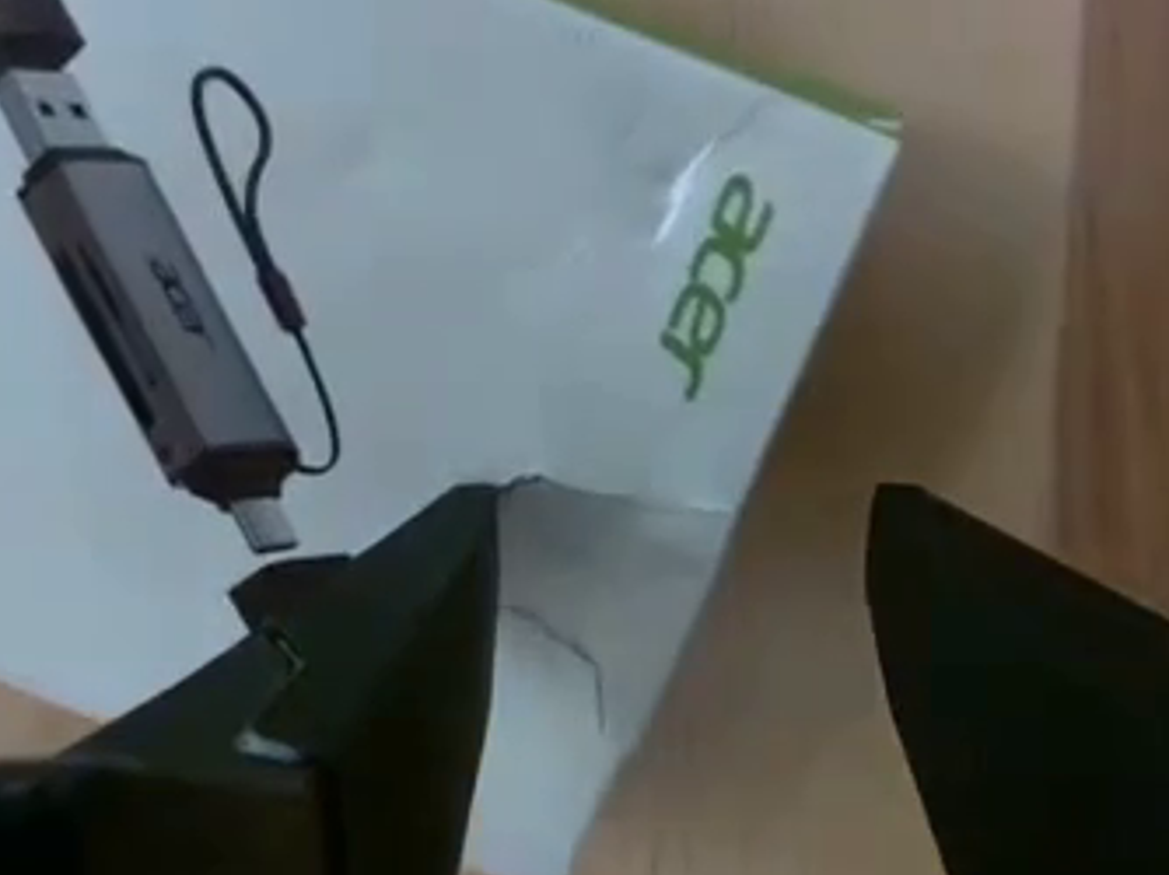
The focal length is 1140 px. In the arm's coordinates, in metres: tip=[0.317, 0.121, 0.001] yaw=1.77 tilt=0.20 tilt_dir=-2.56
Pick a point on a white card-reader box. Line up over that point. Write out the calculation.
White card-reader box: at (180, 285)
Where the gripper would land: (707, 547)
Offset right in the picture ~ -0.049 m
Offset up in the picture ~ 0.026 m
Picture right, in the arm's axes = (cos(yaw), sin(yaw)) = (cos(1.77), sin(1.77)) = (-0.198, 0.980)
Picture up, in the arm's axes = (-sin(yaw), cos(yaw)) = (-0.980, -0.198)
Move = offset right * picture right + offset up * picture up = -0.049 * (-0.198, 0.980) + 0.026 * (-0.980, -0.198) = (-0.016, -0.053) m
Target = tip + move = (0.317, 0.121) + (-0.016, -0.053) = (0.301, 0.068) m
Length of the move = sqrt((-0.016)**2 + (-0.053)**2) = 0.055 m
Lined up before the move (within 0.02 m)? 0.055 >= 0.02, so no
